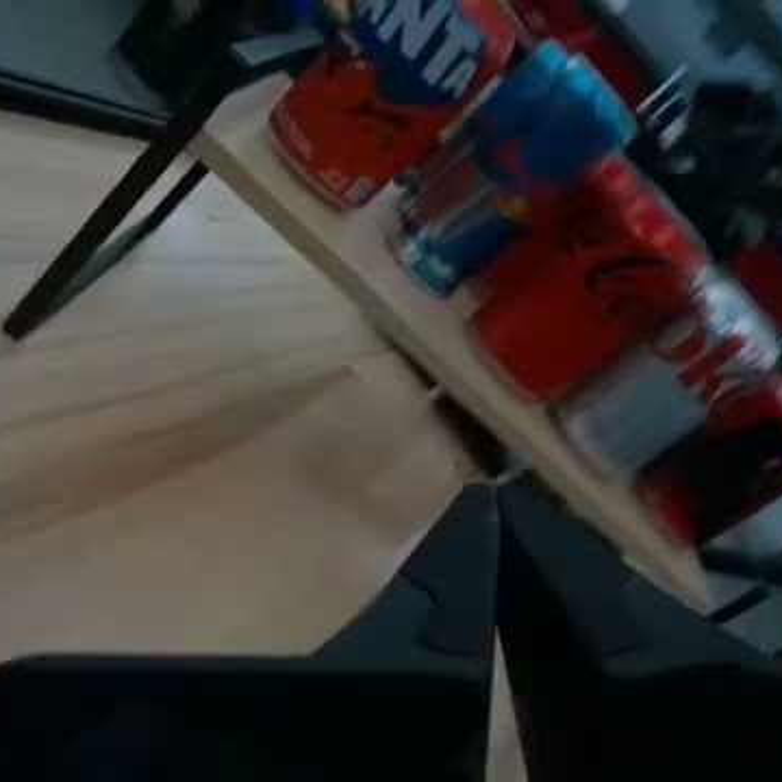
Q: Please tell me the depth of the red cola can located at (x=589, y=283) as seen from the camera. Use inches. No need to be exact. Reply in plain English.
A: Roughly 14 inches from the viewpoint.
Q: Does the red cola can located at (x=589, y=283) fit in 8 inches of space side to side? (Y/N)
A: Y
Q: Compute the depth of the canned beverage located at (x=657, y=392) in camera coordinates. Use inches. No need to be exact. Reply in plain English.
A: Roughly 15 inches from the viewpoint.
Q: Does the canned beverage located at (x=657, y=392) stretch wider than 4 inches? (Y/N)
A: N
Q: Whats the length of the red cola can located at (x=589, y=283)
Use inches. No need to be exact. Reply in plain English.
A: My estimate is 5 inches.
